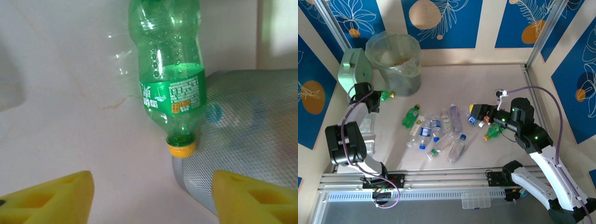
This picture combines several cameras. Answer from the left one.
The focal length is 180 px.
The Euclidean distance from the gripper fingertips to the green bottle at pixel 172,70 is 0.087 meters.
